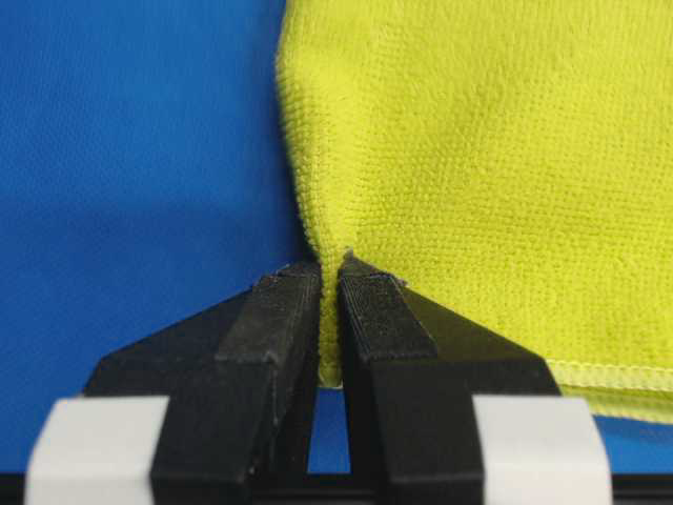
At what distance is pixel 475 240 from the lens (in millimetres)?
147

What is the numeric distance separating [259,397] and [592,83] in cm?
11.7

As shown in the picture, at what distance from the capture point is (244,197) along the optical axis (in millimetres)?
148

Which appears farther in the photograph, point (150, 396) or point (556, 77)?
point (556, 77)

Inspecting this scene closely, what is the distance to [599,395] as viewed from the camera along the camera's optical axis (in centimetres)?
14.3

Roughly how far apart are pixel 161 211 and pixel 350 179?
0.04 metres

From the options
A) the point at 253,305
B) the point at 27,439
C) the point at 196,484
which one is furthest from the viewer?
the point at 27,439

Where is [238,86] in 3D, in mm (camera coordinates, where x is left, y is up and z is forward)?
(19, 36, 149)

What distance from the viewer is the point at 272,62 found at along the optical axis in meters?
0.15

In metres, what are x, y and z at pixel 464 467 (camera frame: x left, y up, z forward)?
(-0.014, -0.022, 0.068)

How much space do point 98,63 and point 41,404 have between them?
7.6cm

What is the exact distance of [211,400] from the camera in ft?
0.25

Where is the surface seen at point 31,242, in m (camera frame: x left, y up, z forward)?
(0.065, 0.001, 0.149)

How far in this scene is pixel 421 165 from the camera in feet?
0.49

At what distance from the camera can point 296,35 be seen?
0.15m

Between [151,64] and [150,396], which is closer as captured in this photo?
[150,396]

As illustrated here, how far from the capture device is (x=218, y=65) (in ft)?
0.49

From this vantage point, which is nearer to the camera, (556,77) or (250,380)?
(250,380)

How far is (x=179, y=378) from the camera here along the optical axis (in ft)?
0.26

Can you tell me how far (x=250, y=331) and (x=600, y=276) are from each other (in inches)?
3.54

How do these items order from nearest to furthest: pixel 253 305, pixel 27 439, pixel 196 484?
pixel 196 484, pixel 253 305, pixel 27 439

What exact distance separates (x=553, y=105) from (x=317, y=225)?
0.06 metres

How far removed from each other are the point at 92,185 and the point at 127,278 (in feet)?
0.07
